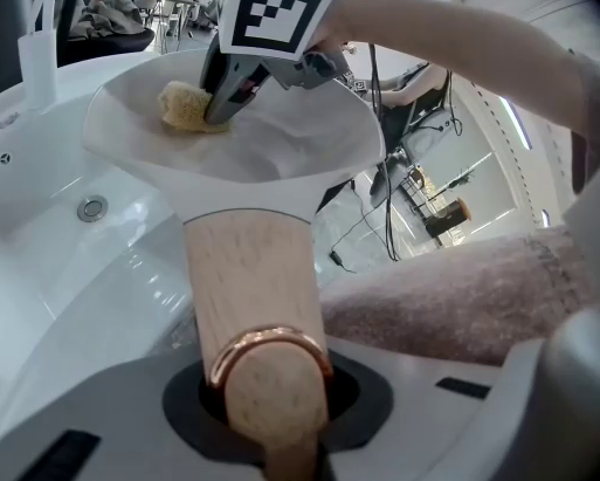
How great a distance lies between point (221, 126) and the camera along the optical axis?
204mm

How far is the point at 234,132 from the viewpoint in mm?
223

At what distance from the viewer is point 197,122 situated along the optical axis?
0.564 feet

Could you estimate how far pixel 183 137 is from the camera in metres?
0.17

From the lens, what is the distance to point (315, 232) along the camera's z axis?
4.960 ft

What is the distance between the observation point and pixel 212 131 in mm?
199

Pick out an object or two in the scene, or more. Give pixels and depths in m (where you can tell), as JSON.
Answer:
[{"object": "scrubber", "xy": [186, 107], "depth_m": 0.147}, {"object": "pan bowl", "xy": [287, 141]}]

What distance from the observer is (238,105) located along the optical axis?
16.3cm

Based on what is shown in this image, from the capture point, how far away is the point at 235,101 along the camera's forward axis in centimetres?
15.5
